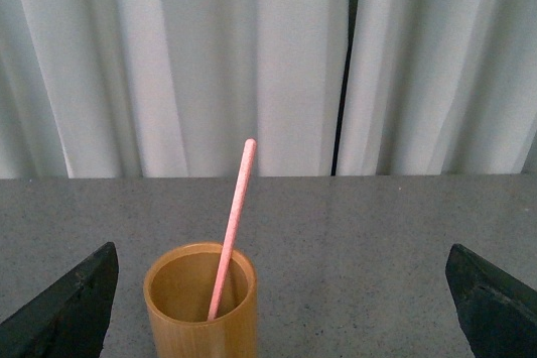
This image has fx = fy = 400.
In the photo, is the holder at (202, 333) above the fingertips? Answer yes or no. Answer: no
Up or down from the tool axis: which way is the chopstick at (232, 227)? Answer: down
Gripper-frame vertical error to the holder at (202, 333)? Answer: down 16.0 cm
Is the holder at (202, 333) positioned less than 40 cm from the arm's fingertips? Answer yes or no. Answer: yes
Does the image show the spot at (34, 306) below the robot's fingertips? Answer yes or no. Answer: yes
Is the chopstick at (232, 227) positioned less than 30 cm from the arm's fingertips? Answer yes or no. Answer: yes
